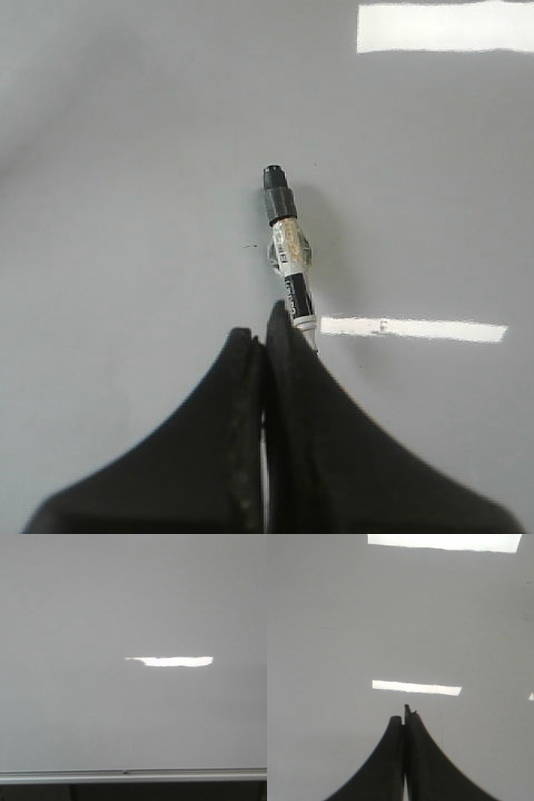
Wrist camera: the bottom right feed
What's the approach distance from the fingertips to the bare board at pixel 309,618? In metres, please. Approx. 0.289 metres.
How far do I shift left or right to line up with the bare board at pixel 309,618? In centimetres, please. Should be 13.6 centimetres to the left.
